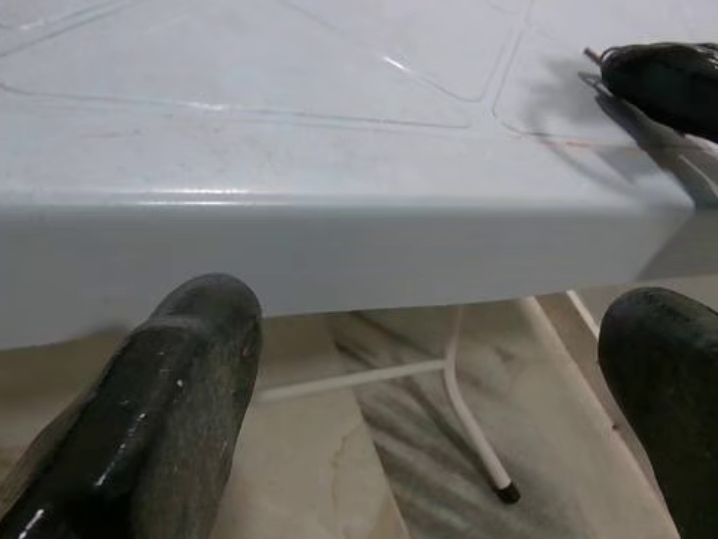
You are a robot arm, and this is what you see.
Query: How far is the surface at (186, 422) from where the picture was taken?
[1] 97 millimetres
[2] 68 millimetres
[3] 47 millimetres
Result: [2] 68 millimetres
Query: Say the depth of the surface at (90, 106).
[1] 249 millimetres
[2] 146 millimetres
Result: [2] 146 millimetres
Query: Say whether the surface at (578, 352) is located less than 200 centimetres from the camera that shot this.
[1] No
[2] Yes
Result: [2] Yes
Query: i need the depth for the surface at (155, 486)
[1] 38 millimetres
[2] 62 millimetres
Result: [2] 62 millimetres
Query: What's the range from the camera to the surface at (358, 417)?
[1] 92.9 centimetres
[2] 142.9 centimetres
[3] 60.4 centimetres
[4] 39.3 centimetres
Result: [1] 92.9 centimetres
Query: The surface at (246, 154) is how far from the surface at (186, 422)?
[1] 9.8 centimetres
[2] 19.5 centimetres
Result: [1] 9.8 centimetres
